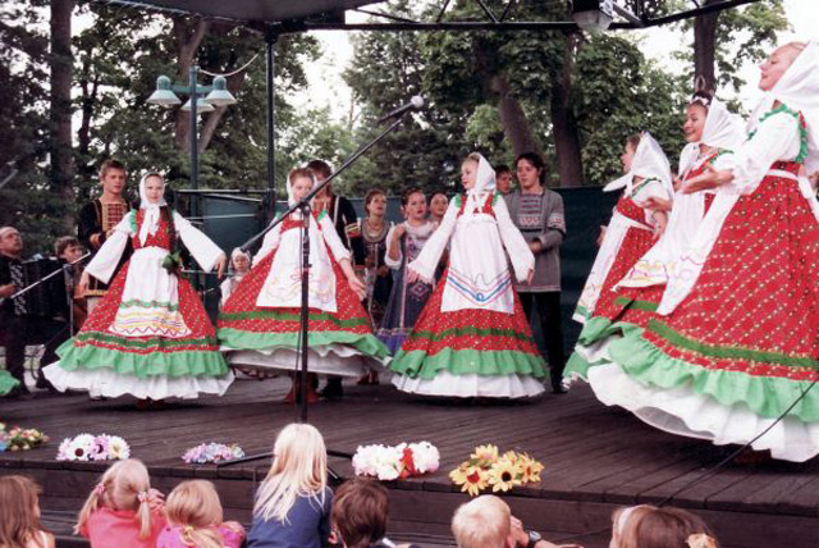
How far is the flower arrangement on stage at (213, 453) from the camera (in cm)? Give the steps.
Opposite edges: (181, 456), (245, 453)
Real size across the view ~ 28.3 cm
Apparent size = sqrt((245 - 181)**2 + (456 - 453)**2) = 64 px
Focal length ~ 1120 px
Distance from the camera = focal length * real size / apparent size = 1120 * 28.3 / 64 = 495.2 cm
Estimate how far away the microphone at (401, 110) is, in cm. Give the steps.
Opposite edges: (379, 122), (420, 95)
Real size across the view ~ 21.2 cm
Apparent size = sqrt((420 - 379)**2 + (122 - 95)**2) = 49 px
Distance from the camera = focal length * real size / apparent size = 1120 * 21.2 / 49 = 484.6 cm
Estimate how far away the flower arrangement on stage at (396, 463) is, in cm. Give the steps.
Opposite edges: (352, 464), (440, 458)
Real size across the view ~ 35.9 cm
Apparent size = sqrt((440 - 352)**2 + (464 - 458)**2) = 88 px
Distance from the camera = focal length * real size / apparent size = 1120 * 35.9 / 88 = 456.9 cm
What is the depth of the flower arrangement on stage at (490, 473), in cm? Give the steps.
Opposite edges: (449, 477), (543, 465)
Real size across the view ~ 36.2 cm
Apparent size = sqrt((543 - 449)**2 + (477 - 465)**2) = 95 px
Distance from the camera = focal length * real size / apparent size = 1120 * 36.2 / 95 = 426.8 cm
